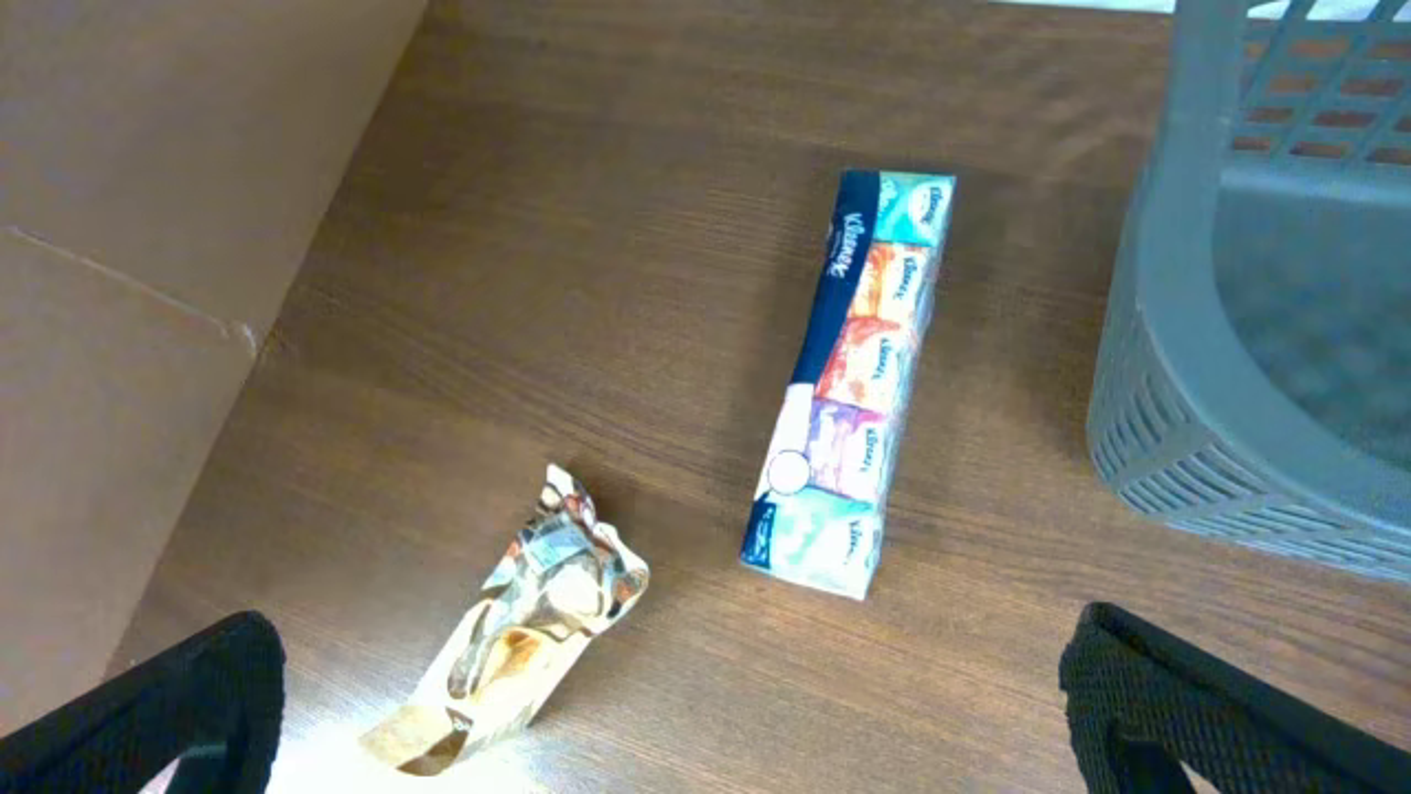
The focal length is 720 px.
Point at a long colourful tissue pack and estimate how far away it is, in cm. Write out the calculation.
Position in the image: (825, 477)
Endpoints: (803, 583), (901, 173)
Span in pixels = √((901 − 803)² + (583 − 173)²) = 422 px
Actual span ≈ 26.5 cm
Distance from the camera = focal length × actual span / span in pixels = 720 × 26.5 / 422 = 45.2 cm
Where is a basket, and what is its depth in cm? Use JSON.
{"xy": [1251, 387], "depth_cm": 17.5}
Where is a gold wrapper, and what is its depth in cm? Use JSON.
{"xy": [565, 585], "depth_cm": 44.4}
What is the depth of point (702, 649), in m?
0.462
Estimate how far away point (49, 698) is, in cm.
54.0
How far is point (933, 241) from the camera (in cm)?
44.5
